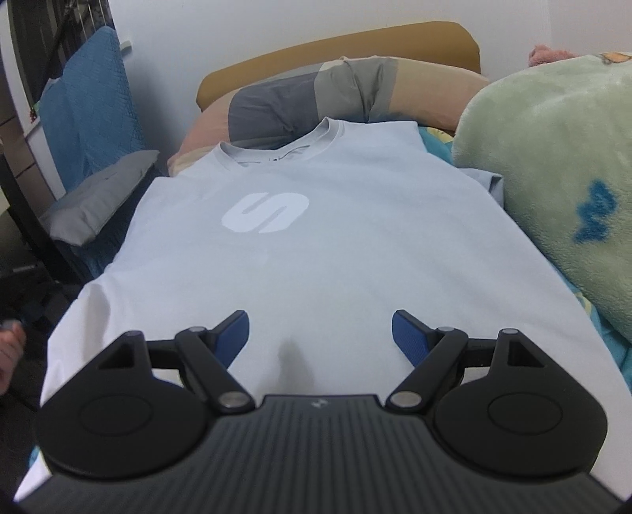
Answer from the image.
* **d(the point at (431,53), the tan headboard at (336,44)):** 27 cm
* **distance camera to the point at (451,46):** 63 cm
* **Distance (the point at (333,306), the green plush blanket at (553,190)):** 20 cm
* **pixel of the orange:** no orange in this image
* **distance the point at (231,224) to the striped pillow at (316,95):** 30 cm
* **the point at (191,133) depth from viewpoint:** 52 cm
